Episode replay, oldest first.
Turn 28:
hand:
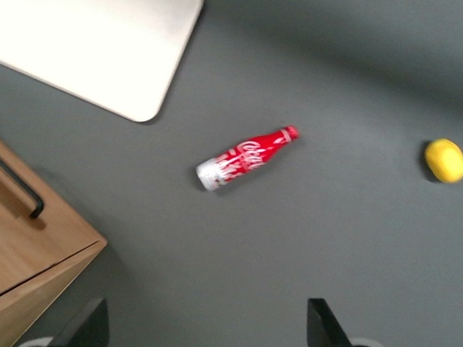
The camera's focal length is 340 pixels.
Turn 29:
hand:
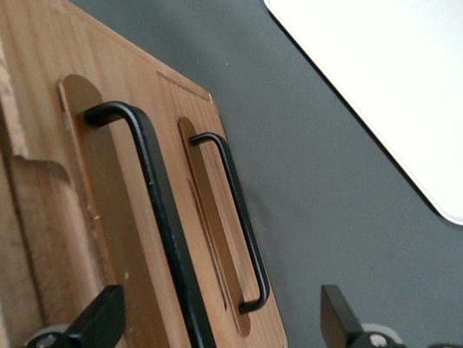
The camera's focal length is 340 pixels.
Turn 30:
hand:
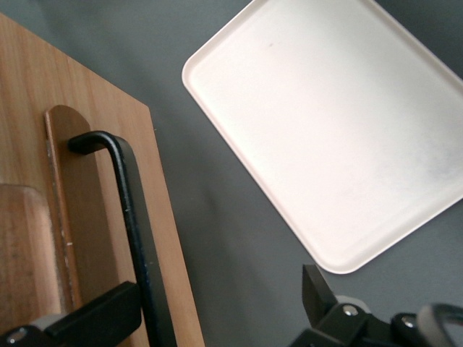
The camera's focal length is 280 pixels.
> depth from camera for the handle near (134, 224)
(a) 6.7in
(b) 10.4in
a
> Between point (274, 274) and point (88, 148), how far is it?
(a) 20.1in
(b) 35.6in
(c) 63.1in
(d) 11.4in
d
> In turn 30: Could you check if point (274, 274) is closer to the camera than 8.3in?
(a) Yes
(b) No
b
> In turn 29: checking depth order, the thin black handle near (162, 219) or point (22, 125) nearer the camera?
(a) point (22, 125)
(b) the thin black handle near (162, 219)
a
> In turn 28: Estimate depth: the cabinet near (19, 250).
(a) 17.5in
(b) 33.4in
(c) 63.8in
a
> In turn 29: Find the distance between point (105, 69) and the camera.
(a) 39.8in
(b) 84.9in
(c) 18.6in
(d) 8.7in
d
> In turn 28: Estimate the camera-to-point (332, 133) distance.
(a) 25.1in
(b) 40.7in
a
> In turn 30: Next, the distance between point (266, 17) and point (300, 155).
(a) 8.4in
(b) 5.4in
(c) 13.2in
a
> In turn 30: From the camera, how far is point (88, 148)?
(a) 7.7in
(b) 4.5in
a
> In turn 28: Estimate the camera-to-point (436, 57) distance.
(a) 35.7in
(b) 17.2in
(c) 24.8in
c
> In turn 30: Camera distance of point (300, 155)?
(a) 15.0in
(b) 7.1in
a
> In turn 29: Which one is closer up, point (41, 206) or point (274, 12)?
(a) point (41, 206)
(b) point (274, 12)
a
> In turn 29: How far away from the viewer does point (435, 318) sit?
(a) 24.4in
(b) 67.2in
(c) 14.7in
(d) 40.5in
c
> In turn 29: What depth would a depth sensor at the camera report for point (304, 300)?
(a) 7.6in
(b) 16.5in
b
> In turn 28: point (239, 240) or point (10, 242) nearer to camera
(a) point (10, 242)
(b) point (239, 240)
a
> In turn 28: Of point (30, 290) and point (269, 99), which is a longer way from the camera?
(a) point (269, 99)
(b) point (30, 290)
a
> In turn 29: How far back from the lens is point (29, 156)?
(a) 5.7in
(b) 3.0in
a
